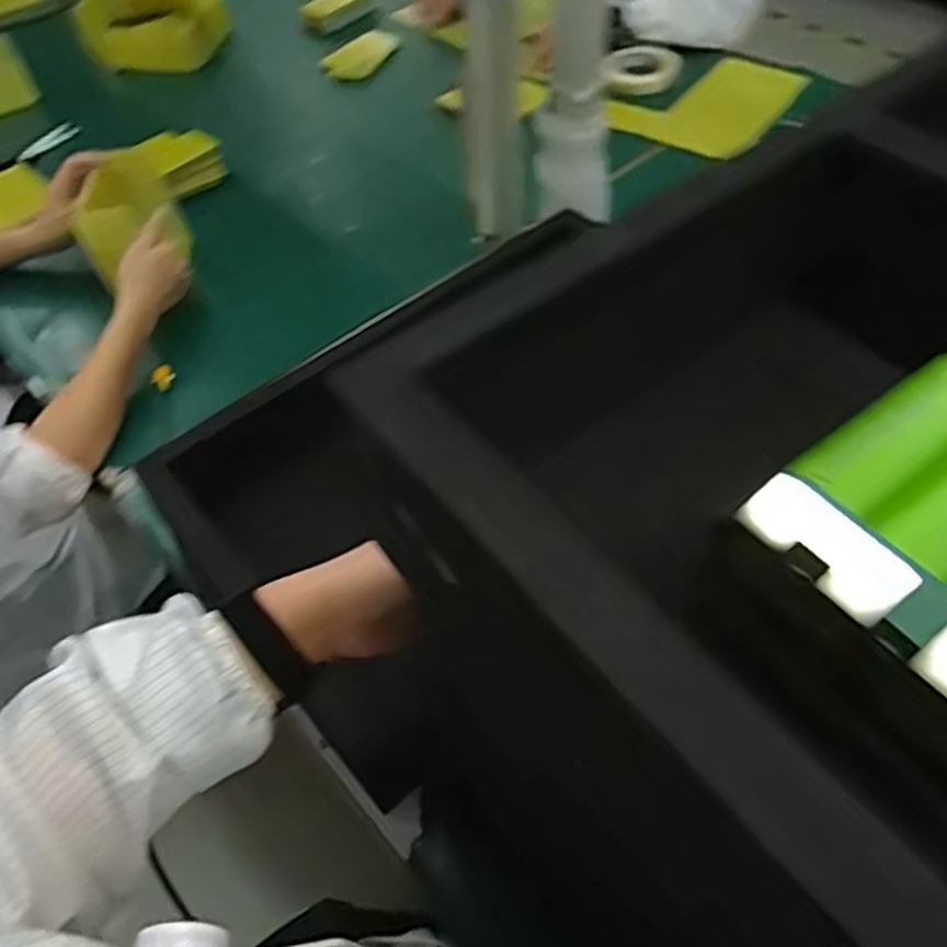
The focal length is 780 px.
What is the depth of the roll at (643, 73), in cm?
132.4
